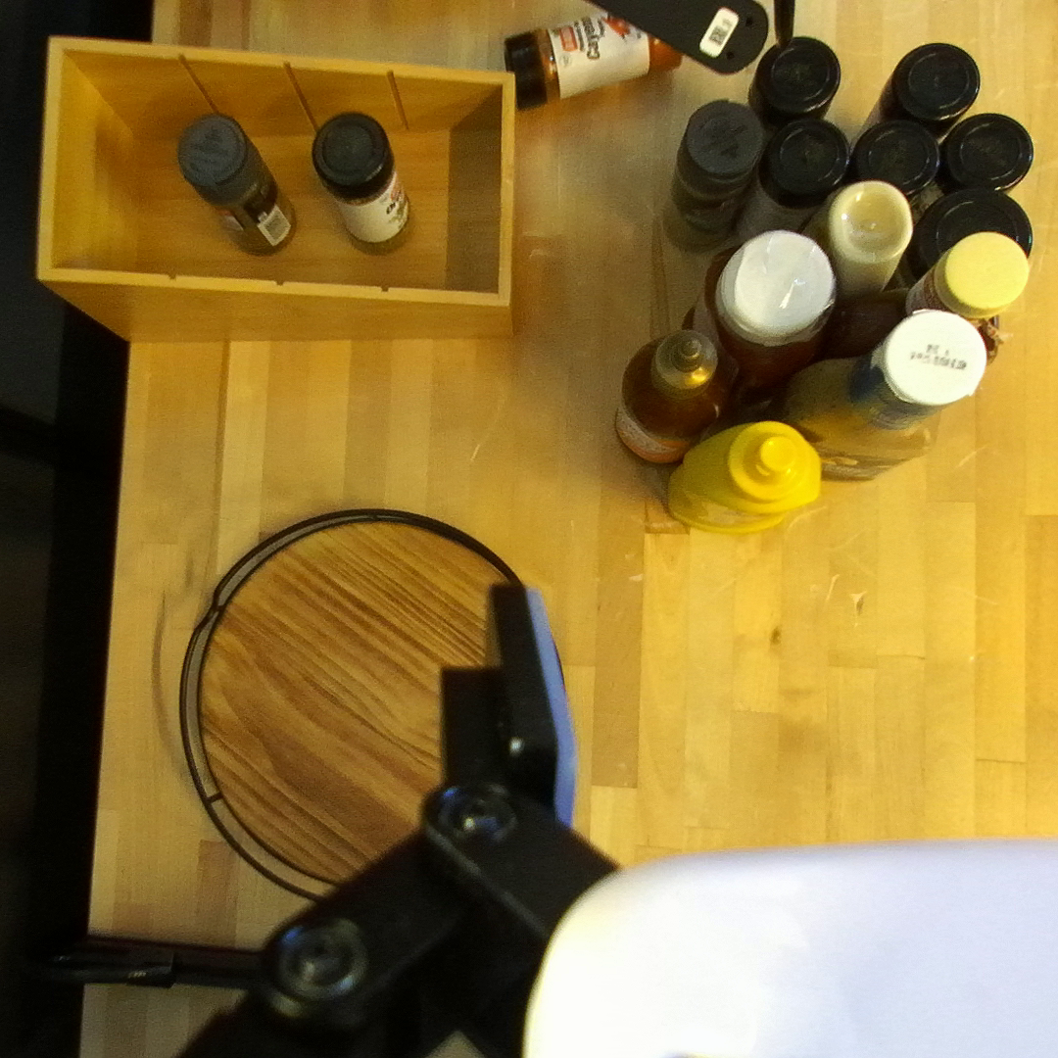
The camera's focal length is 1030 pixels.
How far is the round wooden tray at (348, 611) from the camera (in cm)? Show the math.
Actual span: about 24.1 cm
Edges: (251, 863), (395, 511)
Apparent span = sqrt((395 - 251)^2 + (863 - 511)^2) = 380 px
Distance from the camera = focal length * actual span / apparent span = 1030 * 24.1 / 380 = 65.3 cm
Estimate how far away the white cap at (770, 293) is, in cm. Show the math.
Actual span: about 5.8 cm
Edges: (736, 331), (817, 244)
Apparent span = sqrt((817 - 736)^2 + (331 - 244)^2) = 119 px
Distance from the camera = focal length * actual span / apparent span = 1030 * 5.8 / 119 = 50.2 cm
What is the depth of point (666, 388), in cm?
52.1
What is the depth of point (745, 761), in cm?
63.5
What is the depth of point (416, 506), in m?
0.680
